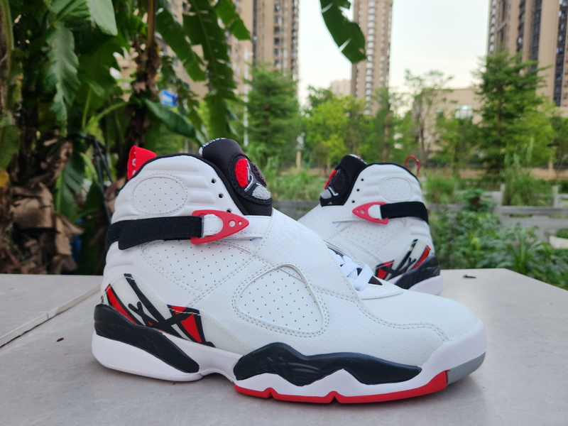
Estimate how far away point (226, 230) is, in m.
0.255
